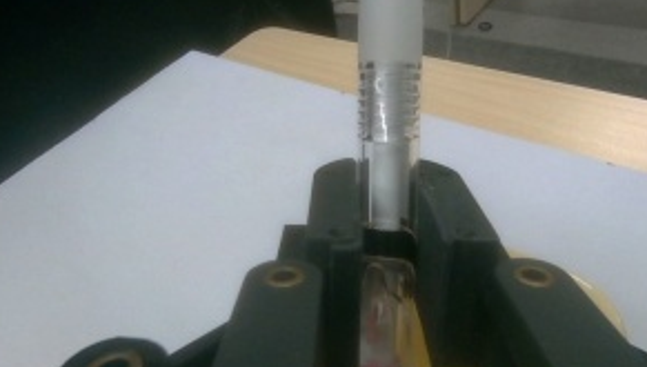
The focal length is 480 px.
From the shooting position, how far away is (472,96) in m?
0.38

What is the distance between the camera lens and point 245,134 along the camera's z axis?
1.223 ft

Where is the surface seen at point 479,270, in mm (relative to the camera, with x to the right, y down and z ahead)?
(25, 14, 76)

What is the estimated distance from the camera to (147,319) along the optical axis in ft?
0.89

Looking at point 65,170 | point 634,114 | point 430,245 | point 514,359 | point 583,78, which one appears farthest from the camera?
point 583,78

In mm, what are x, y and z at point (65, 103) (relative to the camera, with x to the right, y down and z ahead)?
(-347, -108, 655)

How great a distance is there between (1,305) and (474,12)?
169.5 cm

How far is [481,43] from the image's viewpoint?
1582mm

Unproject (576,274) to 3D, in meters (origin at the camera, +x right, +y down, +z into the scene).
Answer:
(0.125, 0.045, 0.235)

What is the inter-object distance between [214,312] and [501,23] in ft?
5.44

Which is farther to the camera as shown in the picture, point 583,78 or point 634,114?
point 583,78

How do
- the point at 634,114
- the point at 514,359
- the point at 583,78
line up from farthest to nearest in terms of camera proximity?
1. the point at 583,78
2. the point at 634,114
3. the point at 514,359

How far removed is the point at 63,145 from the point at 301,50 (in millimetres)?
237

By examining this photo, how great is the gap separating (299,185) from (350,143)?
50 millimetres

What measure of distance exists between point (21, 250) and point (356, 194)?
12.77 inches

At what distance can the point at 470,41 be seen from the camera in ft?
5.28

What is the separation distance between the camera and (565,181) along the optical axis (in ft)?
0.91

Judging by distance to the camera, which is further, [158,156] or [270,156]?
[158,156]

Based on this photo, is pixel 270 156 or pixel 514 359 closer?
pixel 514 359

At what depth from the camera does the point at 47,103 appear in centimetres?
63.4

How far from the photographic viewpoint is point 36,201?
0.37 metres

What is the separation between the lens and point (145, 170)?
36.7 centimetres

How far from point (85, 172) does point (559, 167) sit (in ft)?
1.12
